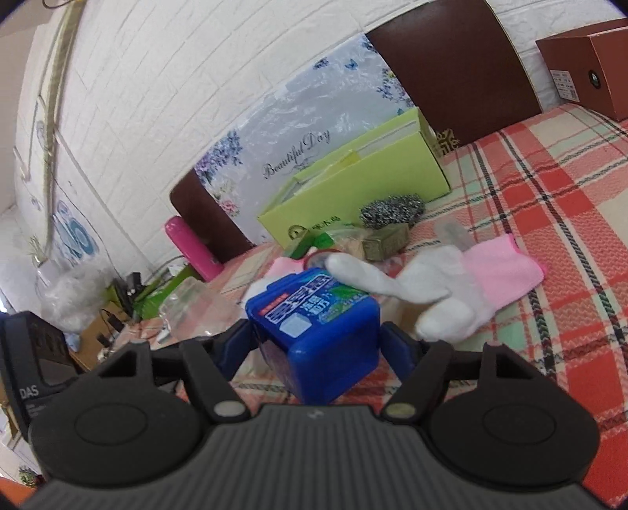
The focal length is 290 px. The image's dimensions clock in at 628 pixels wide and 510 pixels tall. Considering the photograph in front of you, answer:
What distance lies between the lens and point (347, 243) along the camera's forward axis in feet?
1.041

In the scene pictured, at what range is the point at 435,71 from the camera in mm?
364

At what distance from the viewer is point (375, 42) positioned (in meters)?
0.368

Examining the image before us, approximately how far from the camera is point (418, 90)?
1.294 feet

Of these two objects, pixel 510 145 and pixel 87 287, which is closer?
pixel 510 145

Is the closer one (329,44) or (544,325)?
(544,325)

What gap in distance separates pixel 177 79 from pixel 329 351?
26.69 inches

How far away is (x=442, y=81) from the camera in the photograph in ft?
1.216

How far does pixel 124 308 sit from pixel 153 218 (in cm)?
53.3

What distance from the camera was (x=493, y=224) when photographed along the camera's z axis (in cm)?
24.4

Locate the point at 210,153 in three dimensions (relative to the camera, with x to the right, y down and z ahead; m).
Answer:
(-0.235, -0.228, 0.594)

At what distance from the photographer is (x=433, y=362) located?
79 millimetres

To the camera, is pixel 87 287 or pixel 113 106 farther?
pixel 87 287

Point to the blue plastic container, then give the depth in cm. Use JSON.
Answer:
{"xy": [318, 334], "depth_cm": 11.4}

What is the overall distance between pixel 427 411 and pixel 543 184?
0.939ft

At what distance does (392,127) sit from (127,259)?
1.120 m

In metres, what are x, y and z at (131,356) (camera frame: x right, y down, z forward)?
(-0.058, 0.032, 0.075)

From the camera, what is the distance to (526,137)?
29.4 cm
